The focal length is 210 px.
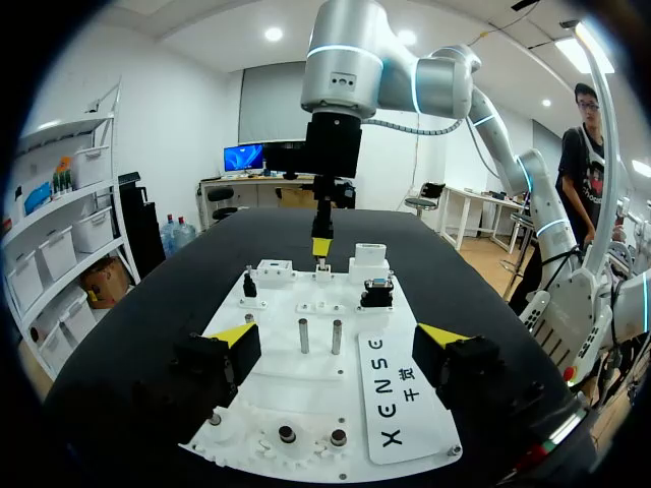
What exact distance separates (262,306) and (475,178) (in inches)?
122.01

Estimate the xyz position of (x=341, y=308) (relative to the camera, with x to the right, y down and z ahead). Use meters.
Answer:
(0.007, 0.076, 0.265)

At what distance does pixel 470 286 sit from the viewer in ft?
1.066

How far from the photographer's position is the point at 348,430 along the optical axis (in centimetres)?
11.8

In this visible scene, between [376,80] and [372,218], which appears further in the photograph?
[372,218]

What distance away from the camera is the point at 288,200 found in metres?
1.746

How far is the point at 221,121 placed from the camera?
2.405 meters

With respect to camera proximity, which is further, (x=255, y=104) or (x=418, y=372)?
(x=255, y=104)

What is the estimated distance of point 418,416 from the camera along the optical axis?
124 mm

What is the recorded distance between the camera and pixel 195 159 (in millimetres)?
2094

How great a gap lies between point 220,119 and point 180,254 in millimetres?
3049

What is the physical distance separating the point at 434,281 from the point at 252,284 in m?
0.290

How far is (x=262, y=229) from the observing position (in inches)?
22.28

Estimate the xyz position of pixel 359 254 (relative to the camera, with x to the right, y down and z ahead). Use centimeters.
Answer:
(3.5, 0.9, 31.2)

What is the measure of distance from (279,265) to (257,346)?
216 mm

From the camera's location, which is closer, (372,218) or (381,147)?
(372,218)

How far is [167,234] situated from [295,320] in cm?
194.1

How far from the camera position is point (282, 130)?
9.200 ft

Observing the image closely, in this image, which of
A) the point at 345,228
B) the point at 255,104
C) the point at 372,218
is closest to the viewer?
the point at 345,228

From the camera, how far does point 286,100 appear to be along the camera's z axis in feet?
8.588

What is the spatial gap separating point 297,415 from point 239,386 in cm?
5.9

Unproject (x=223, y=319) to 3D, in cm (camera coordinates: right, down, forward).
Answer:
(-13.7, 8.7, 22.7)

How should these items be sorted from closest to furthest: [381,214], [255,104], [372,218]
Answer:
[372,218] < [381,214] < [255,104]
